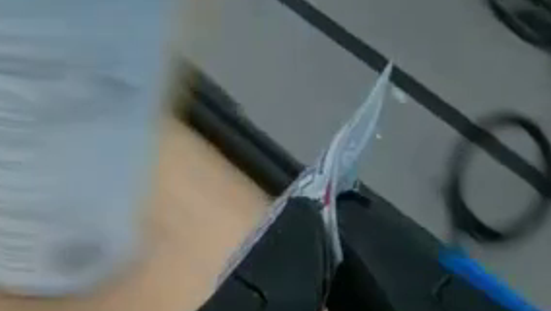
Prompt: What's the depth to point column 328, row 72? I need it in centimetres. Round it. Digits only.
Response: 171

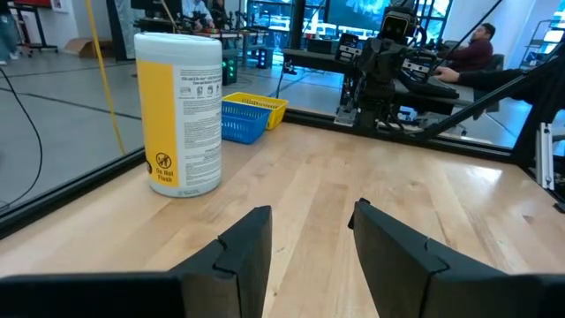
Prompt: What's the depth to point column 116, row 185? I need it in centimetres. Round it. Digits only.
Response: 44

